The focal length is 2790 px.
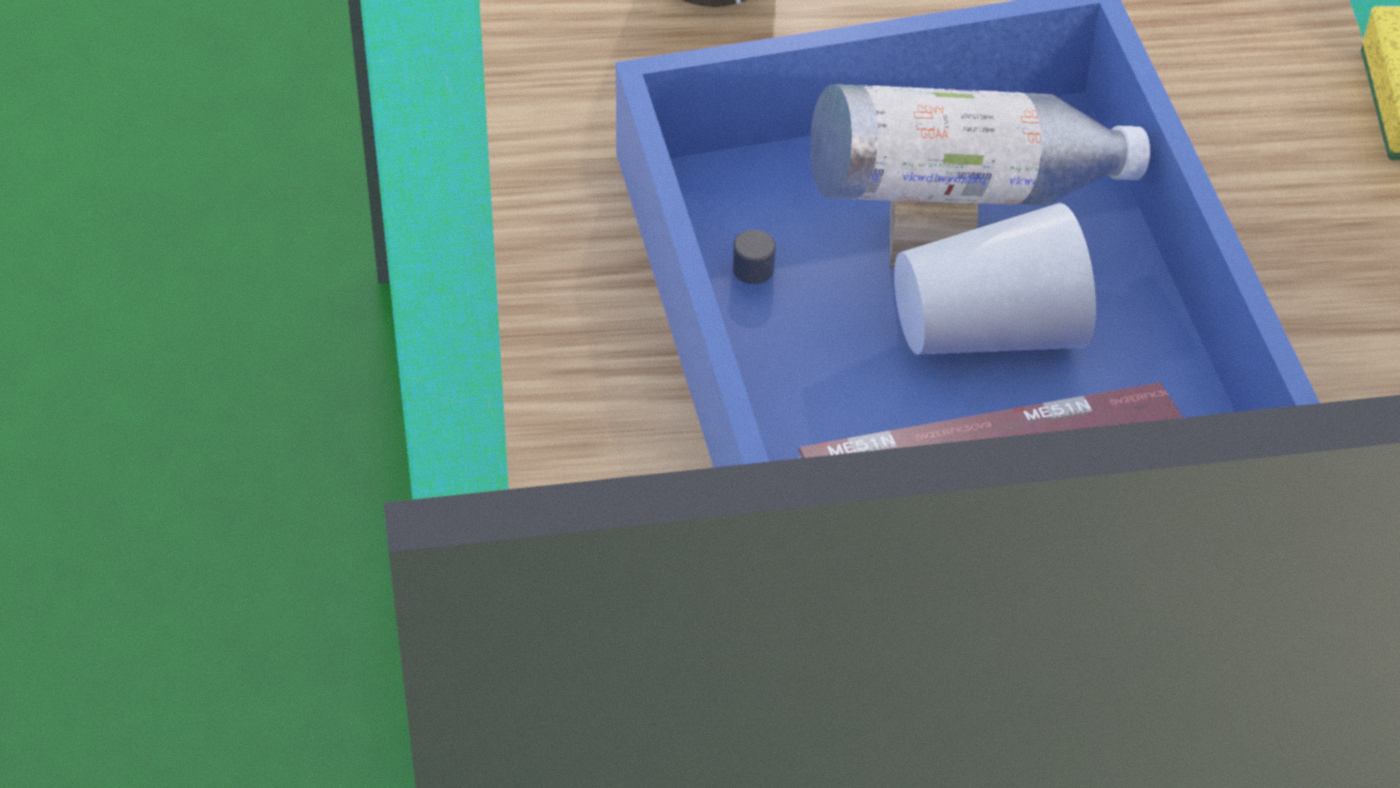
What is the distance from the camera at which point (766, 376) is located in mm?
1541

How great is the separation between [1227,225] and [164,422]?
4.103 feet

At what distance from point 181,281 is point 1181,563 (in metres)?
1.784

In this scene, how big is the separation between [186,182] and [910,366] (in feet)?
4.301

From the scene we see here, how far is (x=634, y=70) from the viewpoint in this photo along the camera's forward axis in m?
1.590

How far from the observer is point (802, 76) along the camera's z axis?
1621 mm

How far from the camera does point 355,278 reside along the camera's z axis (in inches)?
102.99

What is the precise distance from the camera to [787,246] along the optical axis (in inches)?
63.11

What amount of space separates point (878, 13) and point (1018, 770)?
2.574 feet

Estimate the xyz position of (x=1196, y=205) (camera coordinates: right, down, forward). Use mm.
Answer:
(273, -104, 1533)

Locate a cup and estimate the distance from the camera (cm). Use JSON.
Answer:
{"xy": [1000, 287], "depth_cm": 149.7}

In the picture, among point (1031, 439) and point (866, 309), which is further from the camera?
point (866, 309)

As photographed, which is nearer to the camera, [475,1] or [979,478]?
[979,478]

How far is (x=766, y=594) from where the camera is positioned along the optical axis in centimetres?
93.3

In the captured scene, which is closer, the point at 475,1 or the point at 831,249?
the point at 831,249

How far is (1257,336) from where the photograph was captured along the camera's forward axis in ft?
4.846

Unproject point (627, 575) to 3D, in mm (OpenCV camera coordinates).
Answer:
(-24, 59, 913)

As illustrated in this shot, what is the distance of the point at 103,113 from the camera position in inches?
108.23
